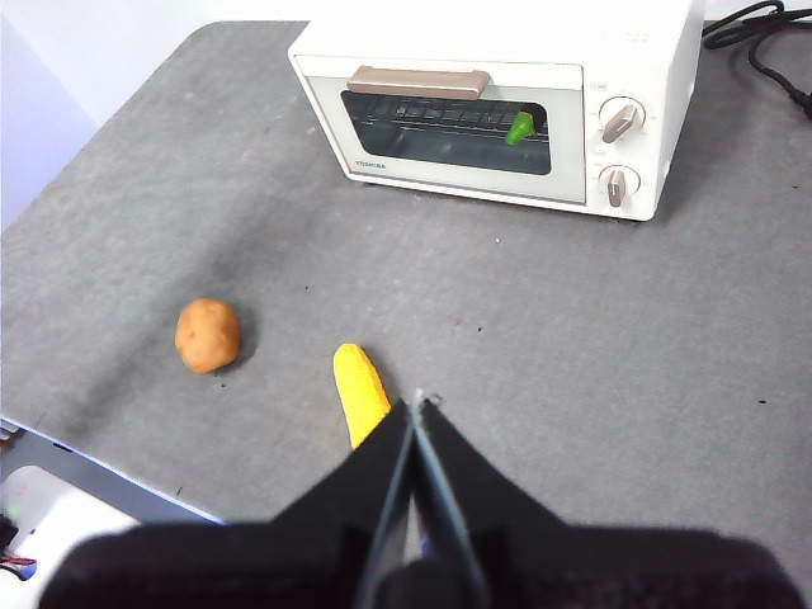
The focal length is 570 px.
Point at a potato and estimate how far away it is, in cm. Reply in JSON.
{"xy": [207, 336], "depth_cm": 58.7}
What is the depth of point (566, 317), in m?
0.555
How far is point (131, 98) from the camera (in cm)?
100.6
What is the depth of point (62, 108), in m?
1.469
